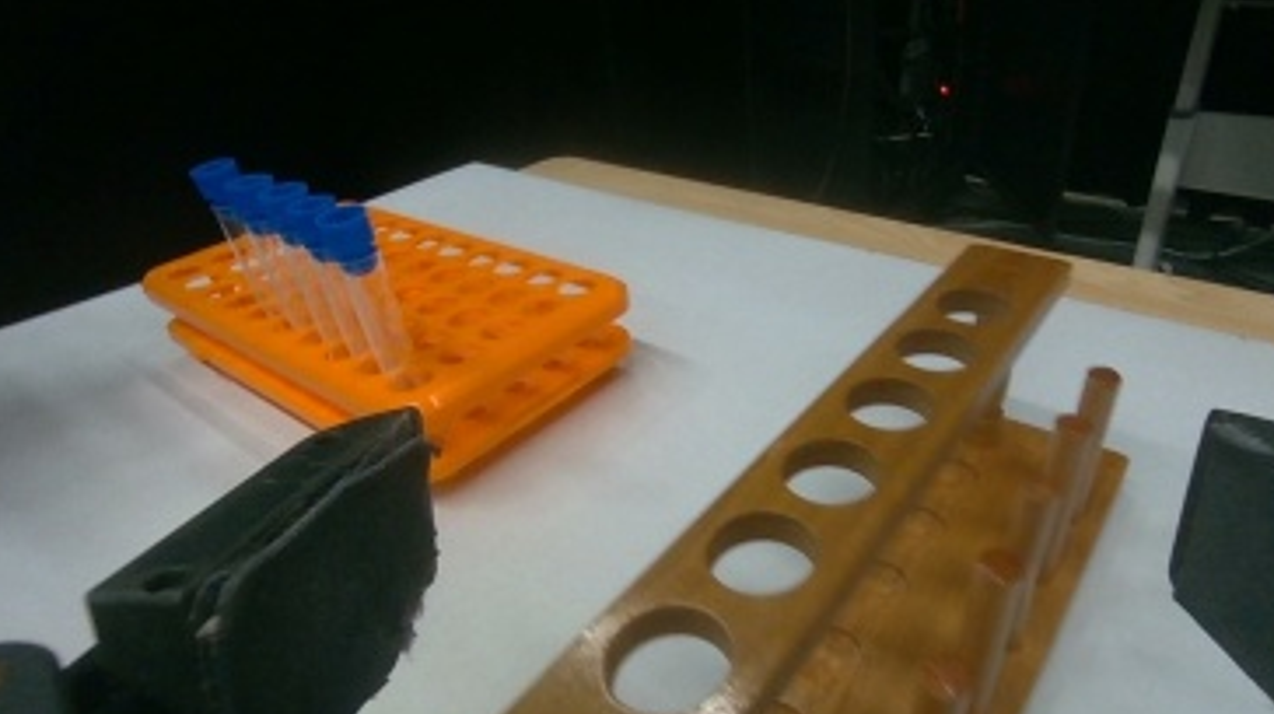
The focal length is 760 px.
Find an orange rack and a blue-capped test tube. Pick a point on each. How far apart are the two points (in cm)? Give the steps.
Orange rack: pixel (519, 337), depth ≈ 31.1 cm
Blue-capped test tube: pixel (344, 229), depth ≈ 24.4 cm
Gap in the image plane ≈ 4.9 cm
Depth gap = 31.1 - 24.4 = 6.7 cm
Distance = √(gap in the image plane² + depth gap²) = √(4.9² + 6.7²) = 8.3 cm
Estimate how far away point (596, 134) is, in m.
1.61
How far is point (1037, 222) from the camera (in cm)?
169.6
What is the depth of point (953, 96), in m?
1.99
